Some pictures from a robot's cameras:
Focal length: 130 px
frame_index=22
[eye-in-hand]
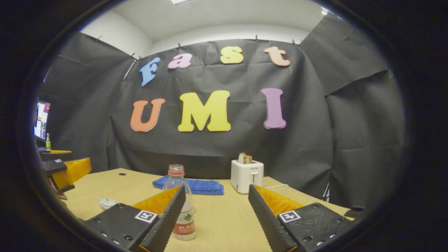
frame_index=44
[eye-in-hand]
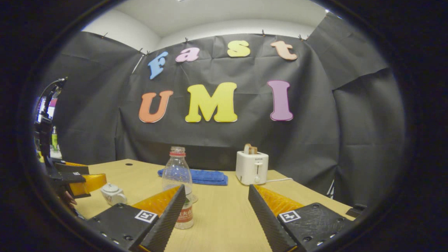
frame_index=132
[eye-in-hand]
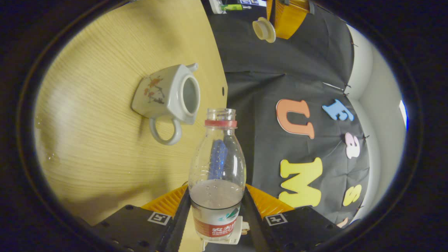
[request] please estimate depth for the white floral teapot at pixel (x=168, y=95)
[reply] around 9.1 centimeters
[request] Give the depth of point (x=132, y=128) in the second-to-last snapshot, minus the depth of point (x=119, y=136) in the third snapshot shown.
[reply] 77.7 centimeters
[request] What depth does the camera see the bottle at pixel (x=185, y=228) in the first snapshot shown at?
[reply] around 16.5 centimeters
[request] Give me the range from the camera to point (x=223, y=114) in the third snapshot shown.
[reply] around 10.9 centimeters
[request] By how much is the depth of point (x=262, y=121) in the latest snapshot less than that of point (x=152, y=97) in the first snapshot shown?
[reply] 15.0 centimeters
